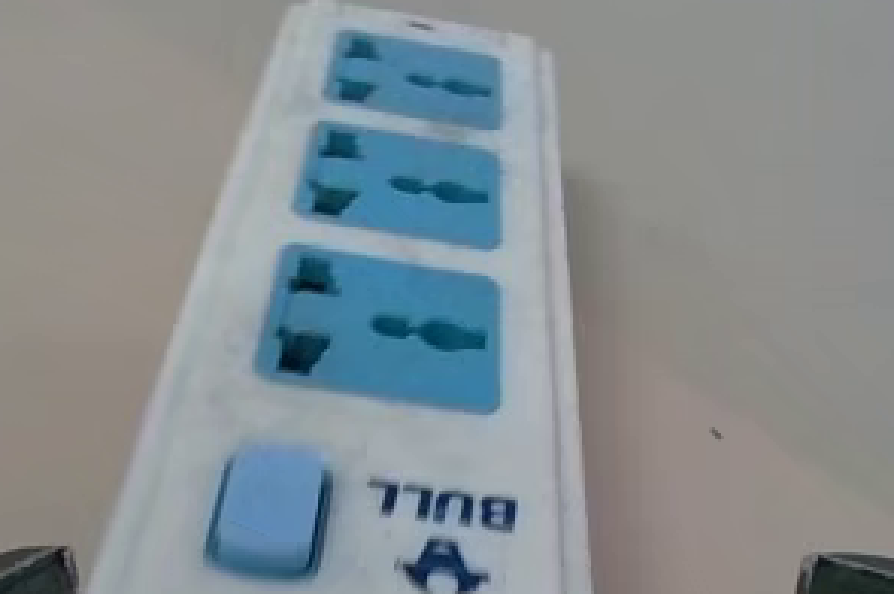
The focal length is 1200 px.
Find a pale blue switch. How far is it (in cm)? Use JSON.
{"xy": [268, 516], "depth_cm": 13.5}
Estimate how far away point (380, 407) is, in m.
0.16
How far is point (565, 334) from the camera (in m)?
0.17
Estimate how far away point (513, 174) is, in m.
0.20
